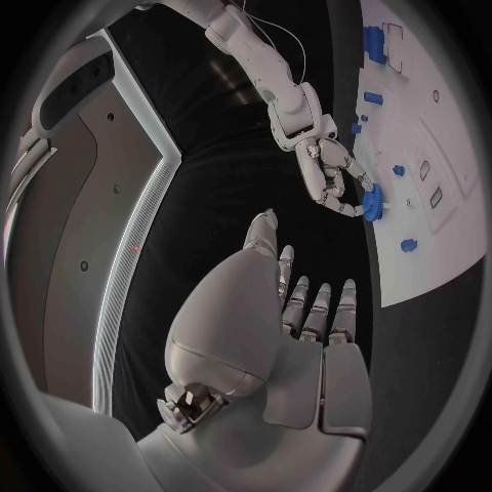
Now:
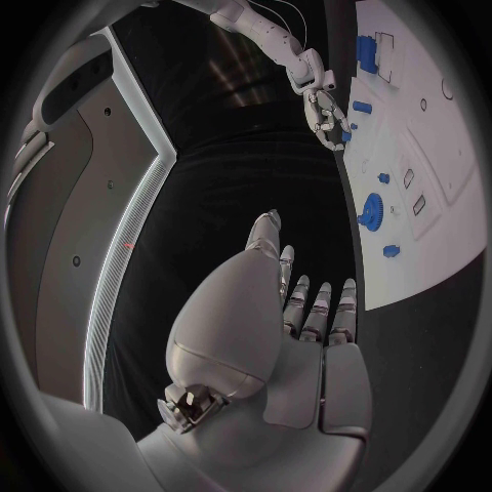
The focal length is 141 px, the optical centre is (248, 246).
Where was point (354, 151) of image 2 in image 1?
[365, 143]
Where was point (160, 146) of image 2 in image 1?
[164, 148]
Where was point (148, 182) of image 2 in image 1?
[153, 185]
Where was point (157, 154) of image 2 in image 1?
[162, 156]
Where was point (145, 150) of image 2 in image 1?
[149, 152]
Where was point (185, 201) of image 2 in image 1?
[191, 202]
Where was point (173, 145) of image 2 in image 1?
[177, 146]
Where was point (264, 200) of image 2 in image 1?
[272, 198]
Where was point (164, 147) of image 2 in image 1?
[168, 148]
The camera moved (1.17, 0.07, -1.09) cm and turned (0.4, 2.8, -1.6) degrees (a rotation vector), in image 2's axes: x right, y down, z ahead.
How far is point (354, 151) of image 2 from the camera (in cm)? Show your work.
Same point in image 1: (365, 143)
Lens distortion: too large to triangulate
Depth by eye ≈ 26.4 cm
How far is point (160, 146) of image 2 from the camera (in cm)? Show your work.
Same point in image 1: (164, 148)
Lens distortion: too large to triangulate
Depth by eye ≈ 130.2 cm
